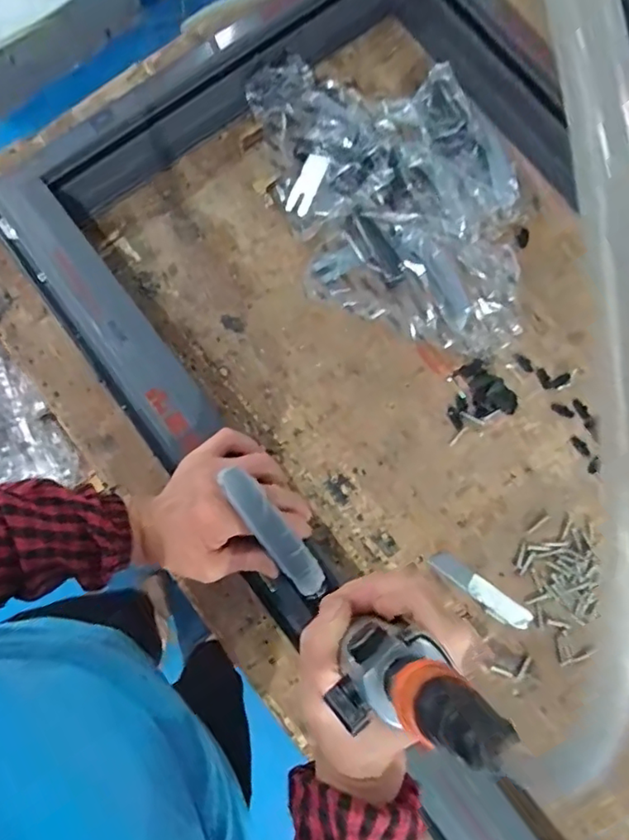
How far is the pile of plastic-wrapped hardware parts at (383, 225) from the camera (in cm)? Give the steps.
Endpoints: (443, 63), (443, 351)
Real size ≈ 29.2 cm
Size in the image = 351 - 63 = 288 px
Focal length ≈ 560 px
Distance = focal length · real size / size in the image = 560 · 29.2 / 288 = 56.8 cm
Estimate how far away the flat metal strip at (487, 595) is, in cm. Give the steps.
Endpoints: (431, 556), (529, 627)
Real size ≈ 11.3 cm
Size in the image = √((529 - 431)² + (627 - 556)²) = 121 px
Distance = focal length · real size / size in the image = 560 · 11.3 / 121 = 52.3 cm
